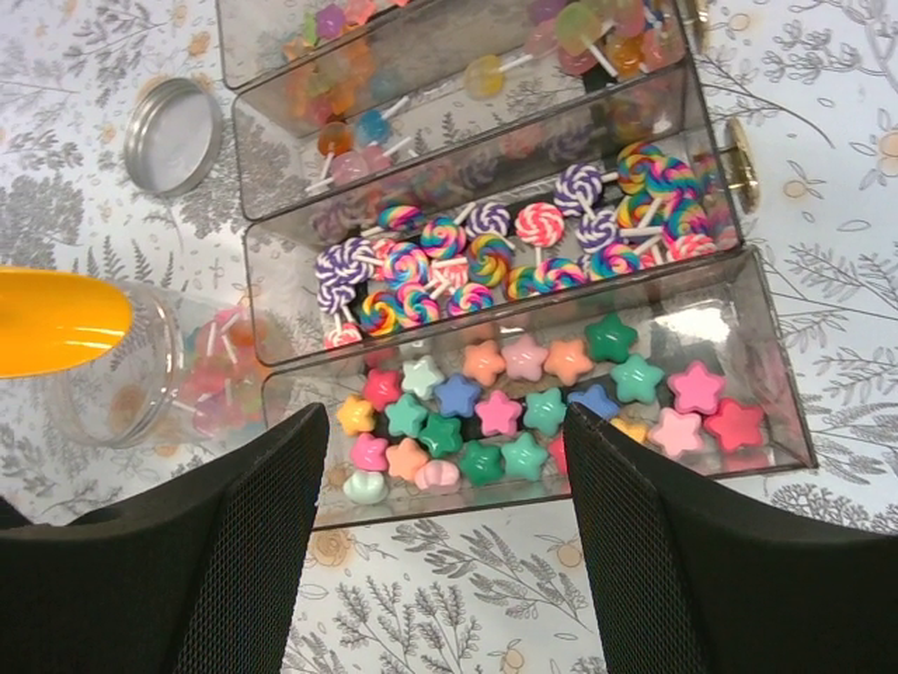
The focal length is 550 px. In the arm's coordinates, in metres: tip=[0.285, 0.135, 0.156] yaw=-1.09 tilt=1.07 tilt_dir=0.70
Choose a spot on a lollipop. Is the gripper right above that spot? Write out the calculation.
Lollipop: pixel (472, 298)
Spot straight below the gripper: (549, 420)
Gap right in the image: about -0.040 m
Gap up in the image: about 0.064 m
Image right, in the arm's axes = (cos(yaw), sin(yaw)) = (cos(-1.09), sin(-1.09)) = (0.462, -0.887)
Image up, in the arm's axes = (-sin(yaw), cos(yaw)) = (0.887, 0.462)
Move = gap right * image right + gap up * image up = -0.040 * (0.462, -0.887) + 0.064 * (0.887, 0.462) = (0.038, 0.065) m
Goal = tip + move = (0.285, 0.135) + (0.038, 0.065) = (0.323, 0.200) m
Distance to move = sqrt(0.038^2 + 0.065^2) = 0.075 m
Lined up (within 0.02 m)? 0.075 >= 0.02, so no
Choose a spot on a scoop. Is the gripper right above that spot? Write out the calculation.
Scoop: pixel (63, 319)
Spot straight below the gripper: (549, 420)
Gap right in the image: about -0.220 m
Gap up in the image: about 0.049 m
Image right, in the arm's axes = (cos(yaw), sin(yaw)) = (cos(-1.09), sin(-1.09)) = (0.462, -0.887)
Image up, in the arm's axes = (-sin(yaw), cos(yaw)) = (0.887, 0.462)
Move = gap right * image right + gap up * image up = -0.220 * (0.462, -0.887) + 0.049 * (0.887, 0.462) = (-0.058, 0.218) m
Goal = tip + move = (0.285, 0.135) + (-0.058, 0.218) = (0.227, 0.353) m
Distance to move = sqrt((-0.058)^2 + 0.218^2) = 0.226 m
Lined up (within 0.02 m)? 0.226 >= 0.02, so no
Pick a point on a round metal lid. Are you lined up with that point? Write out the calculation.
Round metal lid: pixel (173, 139)
Spot straight below the gripper: (549, 420)
Gap right in the image: about -0.276 m
Gap up in the image: about 0.207 m
Image right, in the arm's axes = (cos(yaw), sin(yaw)) = (cos(-1.09), sin(-1.09)) = (0.462, -0.887)
Image up, in the arm's axes = (-sin(yaw), cos(yaw)) = (0.887, 0.462)
Move = gap right * image right + gap up * image up = -0.276 * (0.462, -0.887) + 0.207 * (0.887, 0.462) = (0.056, 0.340) m
Goal = tip + move = (0.285, 0.135) + (0.056, 0.340) = (0.341, 0.475) m
Distance to move = sqrt(0.056^2 + 0.340^2) = 0.345 m
Lined up (within 0.02 m)? 0.345 >= 0.02, so no
